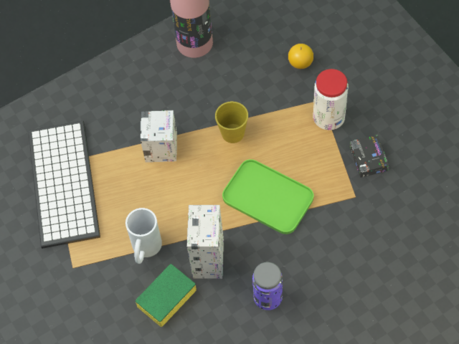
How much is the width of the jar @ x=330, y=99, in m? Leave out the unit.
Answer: 0.07
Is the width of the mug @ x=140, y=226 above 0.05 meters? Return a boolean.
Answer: True
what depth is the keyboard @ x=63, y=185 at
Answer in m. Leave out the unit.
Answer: 2.33
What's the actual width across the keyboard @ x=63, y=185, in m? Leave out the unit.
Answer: 0.13
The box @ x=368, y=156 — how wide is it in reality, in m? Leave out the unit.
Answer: 0.07
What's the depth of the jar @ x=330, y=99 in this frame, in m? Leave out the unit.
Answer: 2.27
